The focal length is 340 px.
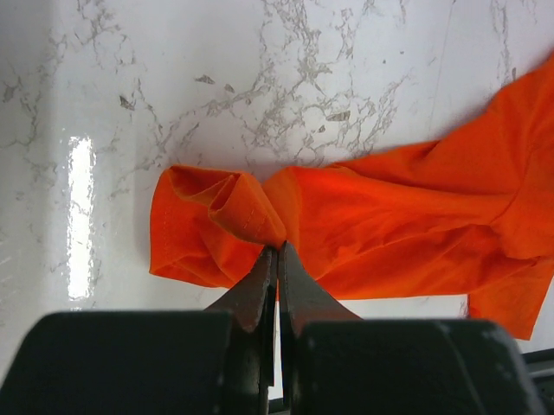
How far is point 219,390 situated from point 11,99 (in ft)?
0.910

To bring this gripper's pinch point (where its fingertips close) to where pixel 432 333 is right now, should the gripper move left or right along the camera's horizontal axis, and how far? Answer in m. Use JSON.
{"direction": "right", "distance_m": 0.016}

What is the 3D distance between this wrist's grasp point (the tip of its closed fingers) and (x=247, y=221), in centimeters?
2.5

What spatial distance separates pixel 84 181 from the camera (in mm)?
252

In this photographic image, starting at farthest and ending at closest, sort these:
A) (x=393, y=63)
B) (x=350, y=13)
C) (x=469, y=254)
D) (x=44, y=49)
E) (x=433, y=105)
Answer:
(x=469, y=254)
(x=433, y=105)
(x=393, y=63)
(x=350, y=13)
(x=44, y=49)

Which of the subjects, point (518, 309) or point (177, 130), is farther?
point (518, 309)

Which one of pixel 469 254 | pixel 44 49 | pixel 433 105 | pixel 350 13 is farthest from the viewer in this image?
pixel 469 254

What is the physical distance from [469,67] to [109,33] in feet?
1.153

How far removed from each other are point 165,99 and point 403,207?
0.789 ft

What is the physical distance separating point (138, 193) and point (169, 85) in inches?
3.44

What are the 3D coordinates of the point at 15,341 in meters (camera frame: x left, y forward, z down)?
(0.204, 0.257, 0.101)

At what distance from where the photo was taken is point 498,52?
1.234 feet

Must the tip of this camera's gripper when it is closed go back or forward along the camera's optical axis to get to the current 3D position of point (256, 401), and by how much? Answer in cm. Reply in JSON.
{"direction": "back", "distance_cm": 8.4}

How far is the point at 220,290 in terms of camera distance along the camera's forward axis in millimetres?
311

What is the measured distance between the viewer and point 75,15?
0.230 metres

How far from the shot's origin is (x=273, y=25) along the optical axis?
280 millimetres

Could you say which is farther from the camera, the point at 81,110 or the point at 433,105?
the point at 433,105

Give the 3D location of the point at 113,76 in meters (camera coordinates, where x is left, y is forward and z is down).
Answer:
(0.123, 0.246, -0.097)

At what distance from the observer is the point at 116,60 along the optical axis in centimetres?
24.4

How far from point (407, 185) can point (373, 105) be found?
0.087 m

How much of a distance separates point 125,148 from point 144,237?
7.2cm

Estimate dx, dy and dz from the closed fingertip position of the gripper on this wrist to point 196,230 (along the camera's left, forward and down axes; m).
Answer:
(0.068, 0.124, -0.001)

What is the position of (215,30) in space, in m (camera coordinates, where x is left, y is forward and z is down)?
(0.052, 0.264, -0.140)

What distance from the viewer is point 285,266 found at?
0.372ft

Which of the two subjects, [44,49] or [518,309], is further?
[518,309]

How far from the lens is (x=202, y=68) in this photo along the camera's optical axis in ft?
0.876

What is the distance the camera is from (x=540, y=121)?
1.270 feet
